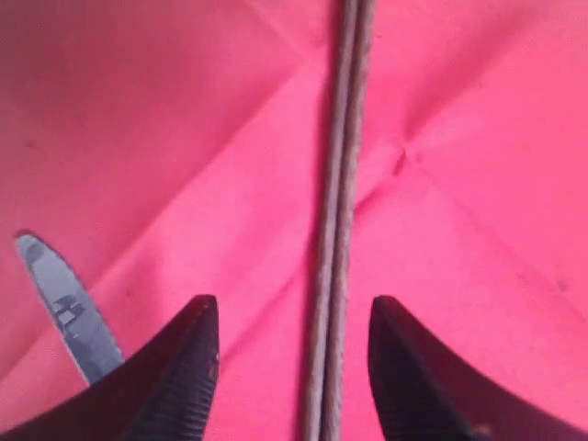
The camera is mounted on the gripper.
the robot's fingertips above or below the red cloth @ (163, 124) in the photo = Below.
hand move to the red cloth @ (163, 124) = Left: 45 millimetres, up: 41 millimetres and forward: 64 millimetres.
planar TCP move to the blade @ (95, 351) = Left: 75 millimetres and down: 43 millimetres.
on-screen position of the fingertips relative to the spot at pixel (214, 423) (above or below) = Above.
